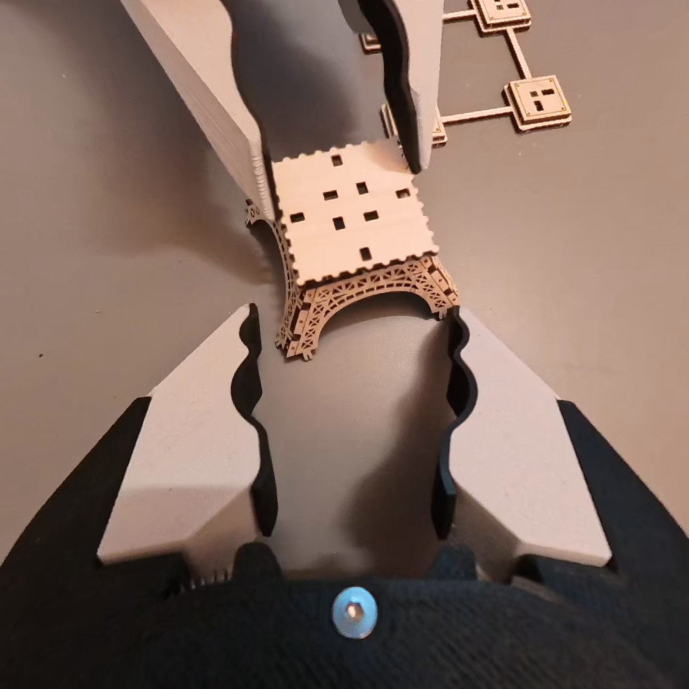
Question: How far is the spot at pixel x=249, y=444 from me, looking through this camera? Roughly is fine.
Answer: 8 centimeters.

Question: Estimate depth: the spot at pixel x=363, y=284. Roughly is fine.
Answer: 13 centimeters.

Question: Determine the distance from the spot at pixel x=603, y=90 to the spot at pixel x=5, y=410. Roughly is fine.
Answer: 29 centimeters.

